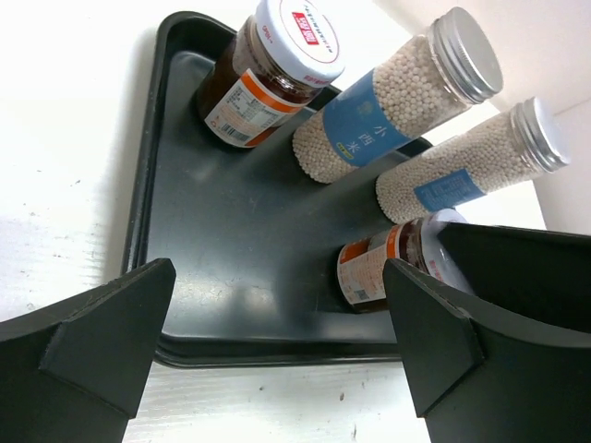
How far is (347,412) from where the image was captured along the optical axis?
262mm

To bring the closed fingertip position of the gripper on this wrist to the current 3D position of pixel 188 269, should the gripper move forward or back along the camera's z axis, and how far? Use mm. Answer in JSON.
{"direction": "forward", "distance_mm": 70}

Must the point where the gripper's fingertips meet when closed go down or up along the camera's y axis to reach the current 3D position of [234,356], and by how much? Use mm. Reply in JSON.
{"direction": "down", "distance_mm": 58}

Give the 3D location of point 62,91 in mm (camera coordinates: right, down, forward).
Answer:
(-130, -78, 205)

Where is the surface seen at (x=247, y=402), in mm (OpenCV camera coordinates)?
(-25, 107, 218)

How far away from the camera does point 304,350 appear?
0.807ft

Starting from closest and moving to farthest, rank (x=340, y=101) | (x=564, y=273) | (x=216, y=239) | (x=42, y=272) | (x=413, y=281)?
(x=413, y=281) → (x=564, y=273) → (x=42, y=272) → (x=216, y=239) → (x=340, y=101)

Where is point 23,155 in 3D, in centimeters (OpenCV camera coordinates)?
(-13.7, -3.7, 18.4)

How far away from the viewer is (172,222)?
0.22m

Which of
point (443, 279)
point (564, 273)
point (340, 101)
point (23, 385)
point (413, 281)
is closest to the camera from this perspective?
point (23, 385)

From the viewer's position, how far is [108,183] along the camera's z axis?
20.5cm

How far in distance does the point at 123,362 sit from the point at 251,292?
13.6 cm

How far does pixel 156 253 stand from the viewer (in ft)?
0.69

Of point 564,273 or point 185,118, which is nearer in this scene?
point 564,273

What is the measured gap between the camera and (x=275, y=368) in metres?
0.24

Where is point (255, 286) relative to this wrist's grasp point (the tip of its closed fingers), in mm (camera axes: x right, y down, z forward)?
(-18, 24, 95)

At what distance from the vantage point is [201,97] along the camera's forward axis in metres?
0.24

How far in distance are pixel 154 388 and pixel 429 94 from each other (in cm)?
23.0

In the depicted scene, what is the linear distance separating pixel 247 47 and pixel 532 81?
679 mm

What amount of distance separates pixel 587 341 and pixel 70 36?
278mm

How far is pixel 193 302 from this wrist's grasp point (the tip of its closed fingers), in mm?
89

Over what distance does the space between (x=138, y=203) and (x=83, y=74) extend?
95 mm

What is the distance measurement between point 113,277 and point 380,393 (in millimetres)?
221

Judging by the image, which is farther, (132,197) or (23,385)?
(132,197)

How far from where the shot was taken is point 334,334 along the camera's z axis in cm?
27.4

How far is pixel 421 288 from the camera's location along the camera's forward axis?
0.359 ft
